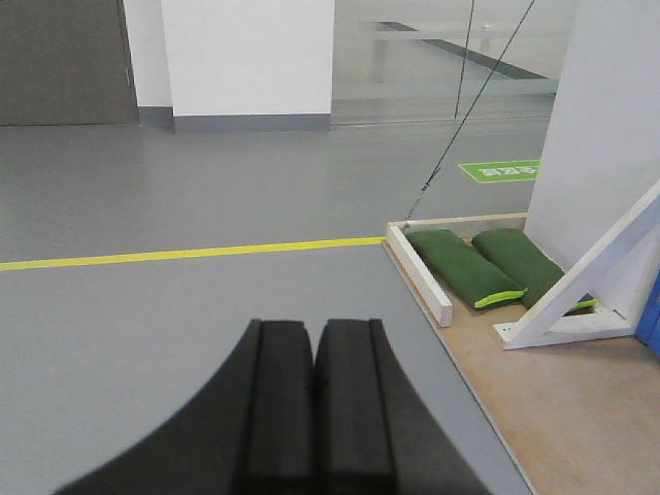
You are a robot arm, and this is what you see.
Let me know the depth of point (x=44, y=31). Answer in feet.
Roughly 9.7 ft from the viewpoint.
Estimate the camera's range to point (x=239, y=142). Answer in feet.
Roughly 9.7 ft.
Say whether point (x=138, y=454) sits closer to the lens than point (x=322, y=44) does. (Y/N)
Y
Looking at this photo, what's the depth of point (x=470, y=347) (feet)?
Looks like 4.6 ft.
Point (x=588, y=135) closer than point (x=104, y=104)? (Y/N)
Y
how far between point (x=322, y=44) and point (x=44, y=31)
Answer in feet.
Close to 5.2 ft.
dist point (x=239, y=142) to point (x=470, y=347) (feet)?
About 6.4 ft.
